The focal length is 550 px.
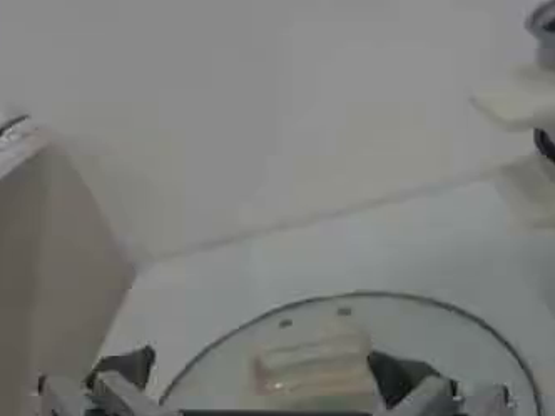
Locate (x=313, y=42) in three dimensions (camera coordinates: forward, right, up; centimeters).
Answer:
(63.4, 3.9, 18.7)

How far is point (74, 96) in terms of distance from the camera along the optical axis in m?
0.66

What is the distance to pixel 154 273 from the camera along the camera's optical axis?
27.99 inches

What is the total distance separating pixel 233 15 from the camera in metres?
0.62

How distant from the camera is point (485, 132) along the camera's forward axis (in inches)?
26.33

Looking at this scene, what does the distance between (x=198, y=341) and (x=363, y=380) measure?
21.1 cm

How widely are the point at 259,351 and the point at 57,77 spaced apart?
451 millimetres

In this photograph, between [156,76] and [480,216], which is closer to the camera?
[480,216]

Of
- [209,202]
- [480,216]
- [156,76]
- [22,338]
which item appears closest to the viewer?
[480,216]

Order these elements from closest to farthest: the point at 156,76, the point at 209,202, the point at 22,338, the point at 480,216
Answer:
the point at 480,216 < the point at 156,76 < the point at 209,202 < the point at 22,338

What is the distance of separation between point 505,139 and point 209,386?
1.479 feet

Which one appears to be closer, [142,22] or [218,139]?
[142,22]

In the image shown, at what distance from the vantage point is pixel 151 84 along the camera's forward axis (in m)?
0.66

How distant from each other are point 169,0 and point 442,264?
409 mm

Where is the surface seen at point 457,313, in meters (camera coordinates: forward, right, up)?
(0.463, 0.146, -0.087)

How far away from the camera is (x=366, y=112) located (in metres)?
0.66

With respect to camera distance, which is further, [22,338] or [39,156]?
[22,338]

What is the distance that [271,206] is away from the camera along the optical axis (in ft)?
2.34

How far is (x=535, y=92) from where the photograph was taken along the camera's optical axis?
30.4cm

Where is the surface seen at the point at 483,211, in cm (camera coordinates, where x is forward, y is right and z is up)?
(60.7, 21.9, -0.4)

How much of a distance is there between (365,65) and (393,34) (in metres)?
0.04

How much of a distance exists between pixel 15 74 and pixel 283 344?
49.4 cm

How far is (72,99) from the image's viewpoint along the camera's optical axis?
66.5 cm
